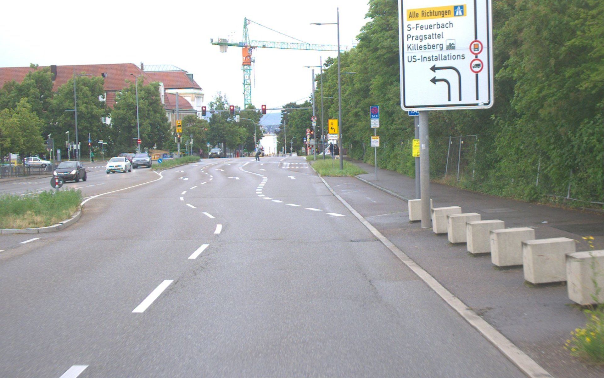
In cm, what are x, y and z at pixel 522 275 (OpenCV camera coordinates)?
(266, 108, 1291)

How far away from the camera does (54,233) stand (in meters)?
21.8

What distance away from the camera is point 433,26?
2160 centimetres

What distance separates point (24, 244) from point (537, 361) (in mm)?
12836

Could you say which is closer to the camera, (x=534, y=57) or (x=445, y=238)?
(x=445, y=238)

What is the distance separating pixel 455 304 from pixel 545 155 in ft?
67.7

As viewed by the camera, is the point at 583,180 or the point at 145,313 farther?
the point at 583,180

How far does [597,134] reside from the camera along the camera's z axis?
21941 millimetres

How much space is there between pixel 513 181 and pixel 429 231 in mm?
13890

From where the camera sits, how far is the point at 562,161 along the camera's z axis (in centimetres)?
2630

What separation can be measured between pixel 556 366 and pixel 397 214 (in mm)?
18463

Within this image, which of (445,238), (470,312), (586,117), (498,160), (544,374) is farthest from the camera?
(498,160)

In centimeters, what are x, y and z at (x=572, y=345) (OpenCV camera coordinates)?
(214, 125, 848)

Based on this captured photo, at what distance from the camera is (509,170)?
113 feet

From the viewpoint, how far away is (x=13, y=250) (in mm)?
18039

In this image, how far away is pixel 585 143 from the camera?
2530cm

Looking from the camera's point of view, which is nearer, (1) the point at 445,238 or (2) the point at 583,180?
(1) the point at 445,238

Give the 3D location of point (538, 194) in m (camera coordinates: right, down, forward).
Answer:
(6.47, 0.25, 29.31)

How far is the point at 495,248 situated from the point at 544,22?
886cm

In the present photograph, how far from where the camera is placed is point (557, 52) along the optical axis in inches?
954

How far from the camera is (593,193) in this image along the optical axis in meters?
24.5

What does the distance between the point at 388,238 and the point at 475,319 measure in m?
10.2

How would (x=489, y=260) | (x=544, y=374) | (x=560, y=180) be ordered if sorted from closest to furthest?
(x=544, y=374) < (x=489, y=260) < (x=560, y=180)
